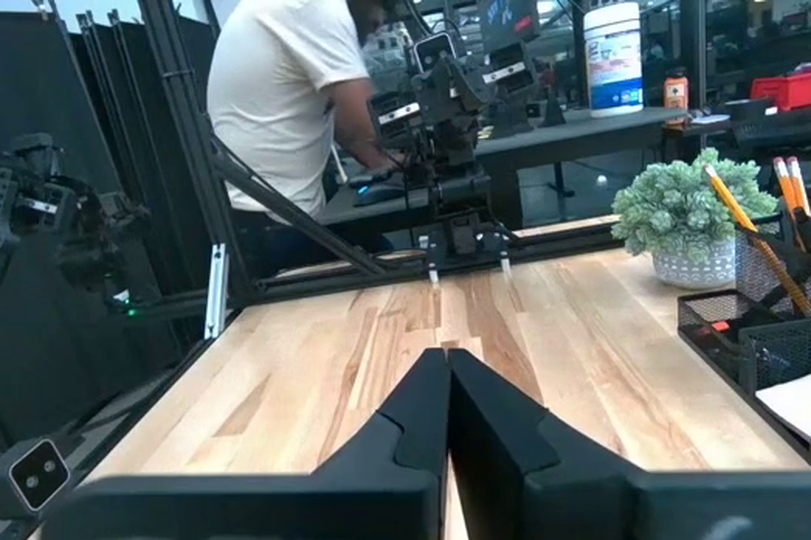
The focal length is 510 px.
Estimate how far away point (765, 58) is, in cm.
247.6
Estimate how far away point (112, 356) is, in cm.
230.0
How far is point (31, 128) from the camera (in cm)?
205.2
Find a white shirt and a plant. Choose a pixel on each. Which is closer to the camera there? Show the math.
White shirt: at (287, 53), depth ~ 99.8 cm
Plant: at (676, 219), depth ~ 50.2 cm
Compare the depths: 50.2 < 99.8
Closer: plant
